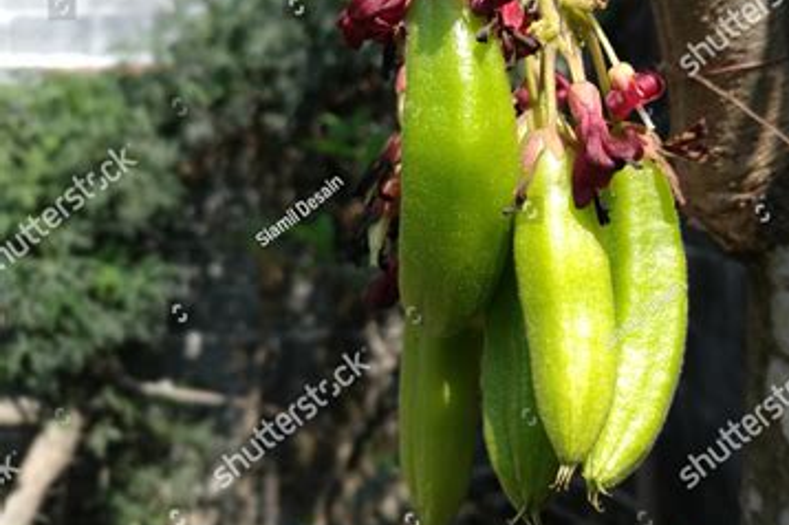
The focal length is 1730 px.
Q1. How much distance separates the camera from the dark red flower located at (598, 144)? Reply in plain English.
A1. The camera's distance to the dark red flower located at (598, 144) comes out to 309 mm.

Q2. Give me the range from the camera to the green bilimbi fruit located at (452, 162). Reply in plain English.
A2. The green bilimbi fruit located at (452, 162) sits 299 mm from the camera.

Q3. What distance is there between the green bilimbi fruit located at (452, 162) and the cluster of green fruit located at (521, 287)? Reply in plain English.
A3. A string stretched from the green bilimbi fruit located at (452, 162) to the cluster of green fruit located at (521, 287) would measure 27 mm.

